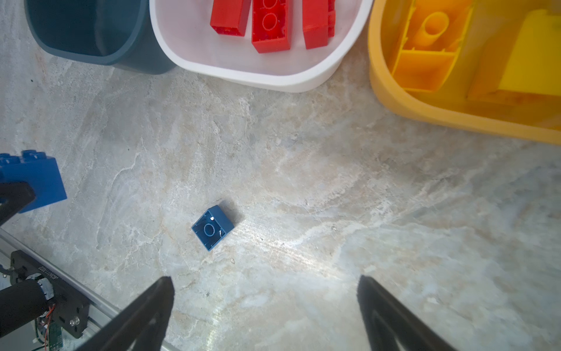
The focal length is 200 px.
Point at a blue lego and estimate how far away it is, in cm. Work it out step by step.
Position in the image: (213, 225)
Edge pixels: (199, 238), (225, 214)
Size in the image = √((225 - 199)² + (238 - 214)²) = 35 px
Real size ≈ 3.7 cm
Depth = focal length × real size / size in the image = 200 × 3.7 / 35 = 21.1 cm
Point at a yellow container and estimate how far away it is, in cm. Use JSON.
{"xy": [423, 108], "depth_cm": 10.7}
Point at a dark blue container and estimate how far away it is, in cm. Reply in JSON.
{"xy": [100, 32], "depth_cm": 25.1}
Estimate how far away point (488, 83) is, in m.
0.129
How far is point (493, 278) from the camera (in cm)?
15.8
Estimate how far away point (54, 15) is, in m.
0.217
